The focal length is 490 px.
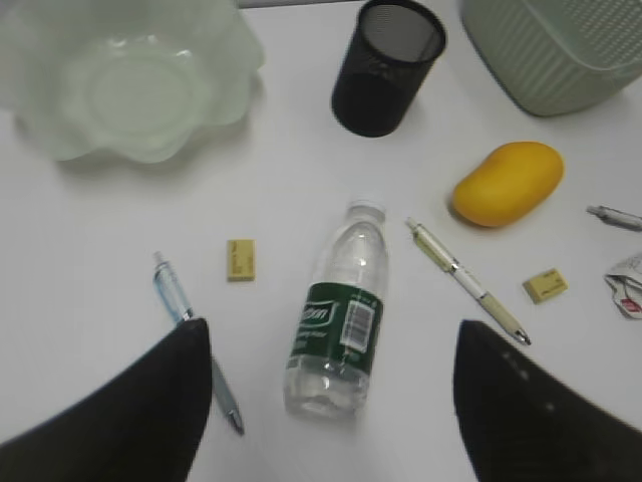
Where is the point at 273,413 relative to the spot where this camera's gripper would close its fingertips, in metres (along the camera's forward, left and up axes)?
(0.233, 0.037, -0.100)

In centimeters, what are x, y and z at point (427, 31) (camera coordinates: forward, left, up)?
(43.1, -9.3, 16.6)

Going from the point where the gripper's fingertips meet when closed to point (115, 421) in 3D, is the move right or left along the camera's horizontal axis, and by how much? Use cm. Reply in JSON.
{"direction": "left", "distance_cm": 3.4}

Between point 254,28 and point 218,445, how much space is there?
39.4cm

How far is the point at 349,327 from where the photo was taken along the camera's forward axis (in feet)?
1.091

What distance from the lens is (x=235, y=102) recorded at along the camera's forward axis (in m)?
0.414

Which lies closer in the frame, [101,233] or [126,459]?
[126,459]

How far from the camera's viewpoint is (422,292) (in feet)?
1.375

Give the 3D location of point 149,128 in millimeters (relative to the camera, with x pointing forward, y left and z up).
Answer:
(434, 150, 83)

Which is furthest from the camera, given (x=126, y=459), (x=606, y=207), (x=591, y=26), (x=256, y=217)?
(x=591, y=26)

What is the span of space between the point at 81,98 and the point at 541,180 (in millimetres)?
408

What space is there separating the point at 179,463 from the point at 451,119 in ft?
1.553

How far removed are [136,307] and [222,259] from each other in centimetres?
7.2

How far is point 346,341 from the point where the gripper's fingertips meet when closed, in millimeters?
213

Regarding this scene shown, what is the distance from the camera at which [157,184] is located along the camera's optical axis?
41.5 cm

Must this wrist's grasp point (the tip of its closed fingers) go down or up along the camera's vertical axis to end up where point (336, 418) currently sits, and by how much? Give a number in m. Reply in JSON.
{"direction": "down", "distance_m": 0.106}

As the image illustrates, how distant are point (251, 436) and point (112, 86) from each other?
1.053 feet

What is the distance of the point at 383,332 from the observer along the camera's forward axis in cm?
39.6

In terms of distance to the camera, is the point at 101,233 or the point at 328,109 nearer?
the point at 101,233

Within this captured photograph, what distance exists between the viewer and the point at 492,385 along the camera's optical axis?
0.317 ft

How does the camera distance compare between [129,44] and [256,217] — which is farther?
[129,44]

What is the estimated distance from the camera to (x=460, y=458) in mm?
365

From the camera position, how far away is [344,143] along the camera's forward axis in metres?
0.474

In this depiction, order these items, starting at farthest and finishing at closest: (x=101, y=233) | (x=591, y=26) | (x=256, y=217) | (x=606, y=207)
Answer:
(x=591, y=26), (x=606, y=207), (x=256, y=217), (x=101, y=233)

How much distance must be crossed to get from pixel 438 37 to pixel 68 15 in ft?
1.049

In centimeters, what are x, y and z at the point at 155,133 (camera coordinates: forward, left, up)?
(43.2, 14.4, 7.8)

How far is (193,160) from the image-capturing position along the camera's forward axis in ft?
1.417
